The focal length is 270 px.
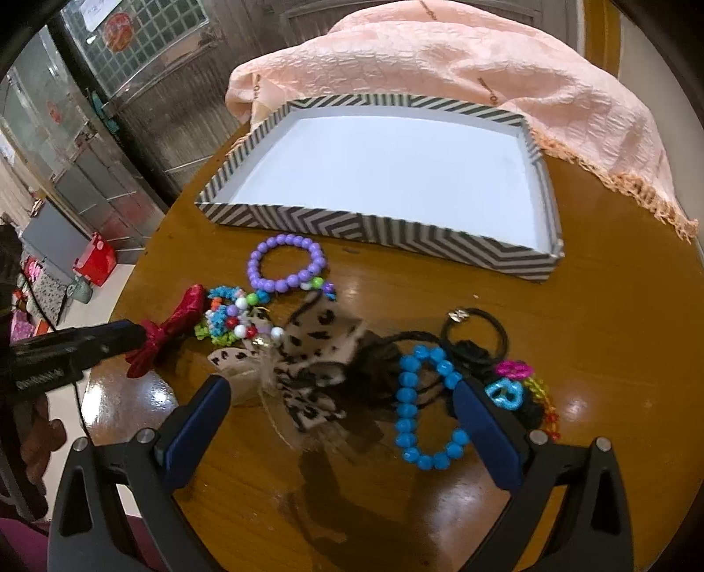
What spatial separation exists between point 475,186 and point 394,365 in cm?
18.8

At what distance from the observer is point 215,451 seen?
0.160 metres

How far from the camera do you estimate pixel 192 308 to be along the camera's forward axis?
198 mm

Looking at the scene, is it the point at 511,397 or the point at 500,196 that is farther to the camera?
the point at 500,196

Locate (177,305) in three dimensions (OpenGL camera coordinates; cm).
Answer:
(-16.1, -0.5, -23.3)

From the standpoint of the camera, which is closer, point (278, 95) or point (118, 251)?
point (278, 95)

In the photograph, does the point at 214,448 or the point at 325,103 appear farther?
the point at 325,103

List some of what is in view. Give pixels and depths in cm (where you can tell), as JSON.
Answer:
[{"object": "leopard bow", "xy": [308, 361], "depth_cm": 11.3}, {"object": "pink shawl", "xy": [440, 57]}, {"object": "blue bead bracelet", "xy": [423, 409]}, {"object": "striped box", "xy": [379, 225], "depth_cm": 18.2}]

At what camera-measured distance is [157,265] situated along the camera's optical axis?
27.3 cm

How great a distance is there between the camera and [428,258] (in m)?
0.196

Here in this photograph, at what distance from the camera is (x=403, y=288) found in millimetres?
189

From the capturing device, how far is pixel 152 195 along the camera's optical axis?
104.0 cm

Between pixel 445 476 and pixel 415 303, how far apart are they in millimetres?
117

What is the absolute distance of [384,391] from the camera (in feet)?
0.482

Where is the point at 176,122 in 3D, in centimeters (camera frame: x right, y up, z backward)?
(-63.6, 68.9, -72.7)

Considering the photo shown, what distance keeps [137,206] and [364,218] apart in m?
1.595

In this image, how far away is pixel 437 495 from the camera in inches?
4.78

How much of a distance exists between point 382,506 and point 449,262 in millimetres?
175
